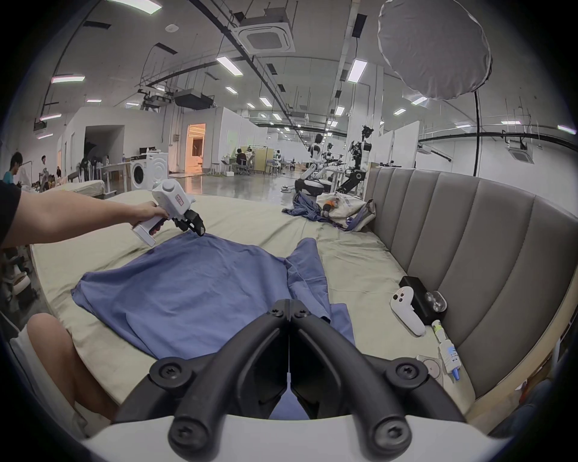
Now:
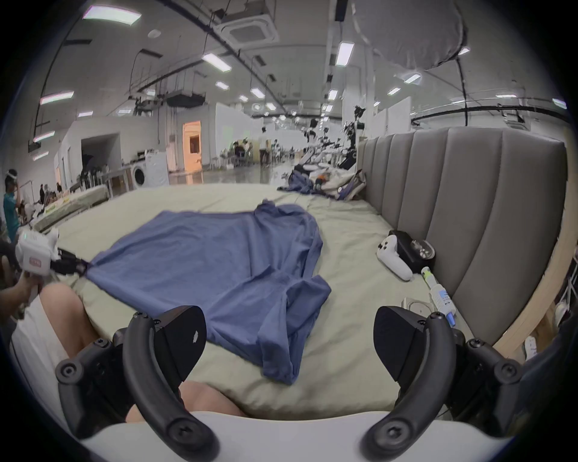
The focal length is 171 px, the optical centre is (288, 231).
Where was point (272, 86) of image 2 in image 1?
[281, 96]
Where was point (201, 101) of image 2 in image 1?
[209, 104]
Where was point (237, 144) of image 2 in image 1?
[239, 151]
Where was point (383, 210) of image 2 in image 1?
[394, 248]
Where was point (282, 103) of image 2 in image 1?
[288, 114]
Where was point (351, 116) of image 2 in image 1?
[357, 136]
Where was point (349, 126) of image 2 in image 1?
[356, 146]
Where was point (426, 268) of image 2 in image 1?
[437, 321]
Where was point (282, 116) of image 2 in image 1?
[286, 127]
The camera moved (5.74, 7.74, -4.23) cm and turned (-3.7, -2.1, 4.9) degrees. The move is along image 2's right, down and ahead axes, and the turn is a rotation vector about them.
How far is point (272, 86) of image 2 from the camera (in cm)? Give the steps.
In image 1: (281, 96)
Lens distortion: too large to triangulate
Estimated depth ≈ 575.1 cm
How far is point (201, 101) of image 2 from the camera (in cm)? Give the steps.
In image 1: (209, 104)
Lens distortion: too large to triangulate
Estimated depth ≈ 533.0 cm
